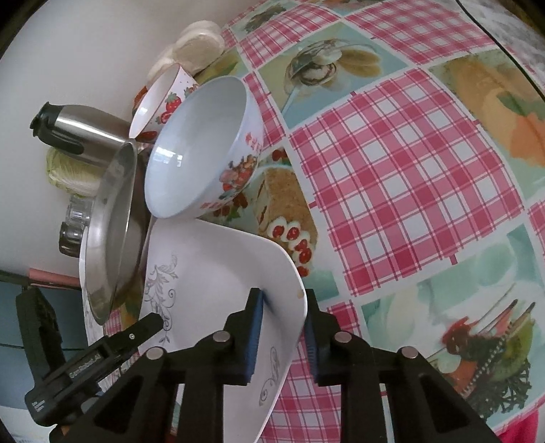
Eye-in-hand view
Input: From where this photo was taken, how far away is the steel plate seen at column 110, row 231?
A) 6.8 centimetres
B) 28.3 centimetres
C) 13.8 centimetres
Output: B)
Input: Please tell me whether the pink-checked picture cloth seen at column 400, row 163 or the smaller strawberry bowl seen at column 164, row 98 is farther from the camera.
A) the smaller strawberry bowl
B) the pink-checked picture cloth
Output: A)
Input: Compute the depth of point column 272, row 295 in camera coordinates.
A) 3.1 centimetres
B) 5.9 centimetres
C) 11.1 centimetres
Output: C)
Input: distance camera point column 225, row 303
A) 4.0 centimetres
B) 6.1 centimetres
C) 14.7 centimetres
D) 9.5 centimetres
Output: C)
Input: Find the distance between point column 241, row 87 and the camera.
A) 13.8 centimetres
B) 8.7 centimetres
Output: A)
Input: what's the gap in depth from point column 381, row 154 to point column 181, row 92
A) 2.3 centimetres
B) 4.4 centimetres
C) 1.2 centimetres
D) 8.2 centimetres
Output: D)
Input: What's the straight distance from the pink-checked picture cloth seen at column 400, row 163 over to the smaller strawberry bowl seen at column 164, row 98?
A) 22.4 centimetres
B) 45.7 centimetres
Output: A)
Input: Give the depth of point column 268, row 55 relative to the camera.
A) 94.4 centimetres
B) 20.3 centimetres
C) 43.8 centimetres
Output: B)
